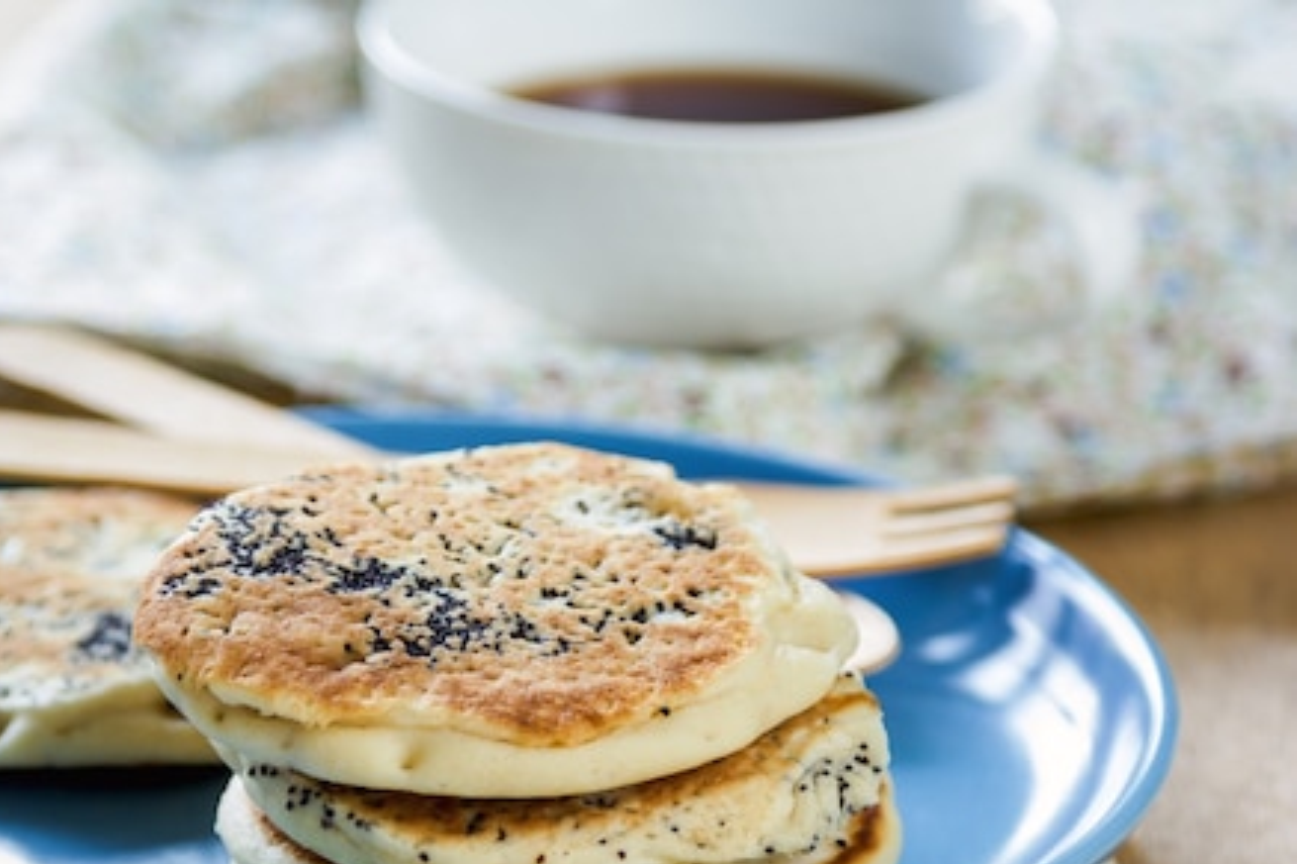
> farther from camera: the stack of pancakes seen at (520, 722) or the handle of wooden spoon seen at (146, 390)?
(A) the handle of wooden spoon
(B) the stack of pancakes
A
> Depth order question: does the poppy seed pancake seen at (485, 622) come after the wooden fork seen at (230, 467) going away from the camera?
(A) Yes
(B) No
B
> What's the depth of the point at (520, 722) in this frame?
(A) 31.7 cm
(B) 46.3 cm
B
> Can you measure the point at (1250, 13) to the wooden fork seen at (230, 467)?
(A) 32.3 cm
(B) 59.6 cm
A
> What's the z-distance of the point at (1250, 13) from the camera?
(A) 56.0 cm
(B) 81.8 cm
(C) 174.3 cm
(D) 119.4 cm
B
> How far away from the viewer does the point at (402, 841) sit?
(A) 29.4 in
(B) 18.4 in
B
